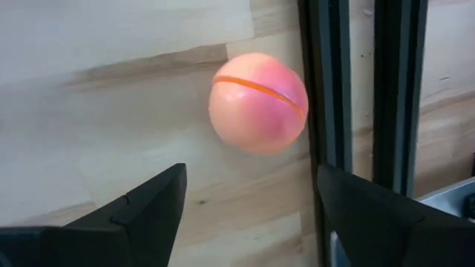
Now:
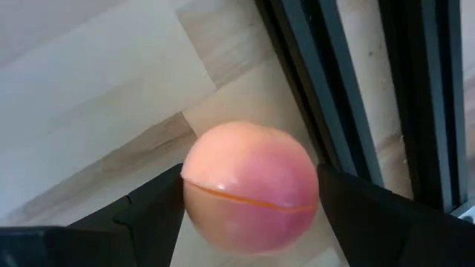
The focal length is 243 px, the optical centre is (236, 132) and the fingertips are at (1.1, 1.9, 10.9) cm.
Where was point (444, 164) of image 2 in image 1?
[398, 163]
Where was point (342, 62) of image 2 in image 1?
[343, 51]
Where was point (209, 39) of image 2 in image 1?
[259, 1]
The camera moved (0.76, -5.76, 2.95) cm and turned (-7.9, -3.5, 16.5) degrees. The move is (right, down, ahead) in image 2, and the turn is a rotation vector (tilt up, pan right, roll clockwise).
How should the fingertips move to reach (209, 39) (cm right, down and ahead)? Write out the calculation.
In image 1: (259, 1)
Lens distortion: small
Without the rotation = (259, 1) rotated by (7.9, 3.5, -16.5) degrees = (230, -50)
Shift in y = -50 - 39 = -89 px
Pixels from centre = -50 - 132 = -182 px
Depth = (focal length × move down - pixels from centre × move ahead) / shift = (243 × (-5.76) - (-182) × 2.95) / (-89) = (-1399.68 - (-536.9)) / (-89) = -862.78 / (-89) = 9.7 cm
Right of the camera = (x - centre x) × depth / focal length = (209 - 236) × 9.7 / 243 = -1.1 cm
Down from the camera = (y - centre y) × depth / focal length = (39 - 132) × 9.7 / 243 = -3.7 cm
From the fingertips = (right, down, depth) - fingertips = (-1.1, -3.7, 9.7) - (1.1, 1.9, 10.9) = (-2.2, -5.6, -1.2) cm
Would the fingertips close on that exact spot? no
